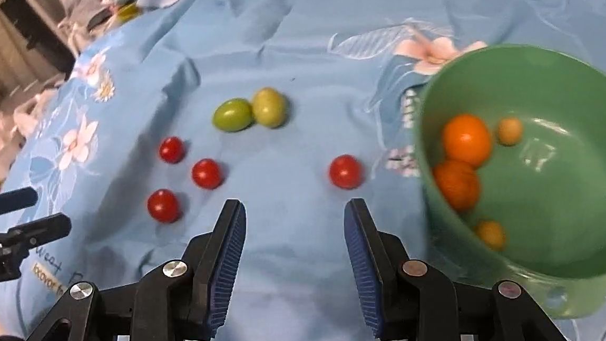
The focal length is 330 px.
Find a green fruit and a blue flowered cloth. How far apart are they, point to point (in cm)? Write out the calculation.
Green fruit: at (268, 103), depth ≈ 31.7 cm
Blue flowered cloth: at (312, 15), depth ≈ 46.1 cm
Offset in the image plane ≈ 14.9 cm
Depth offset = 46.1 − 31.7 = 14.4 cm
Distance = √(offset in the image plane² + depth offset²) = √(14.9² + 14.4²) = 20.7 cm
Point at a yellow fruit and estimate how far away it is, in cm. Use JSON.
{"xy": [511, 129], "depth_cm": 23.2}
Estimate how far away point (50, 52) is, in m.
1.128
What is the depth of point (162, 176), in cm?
31.5
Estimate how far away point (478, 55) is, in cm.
23.2
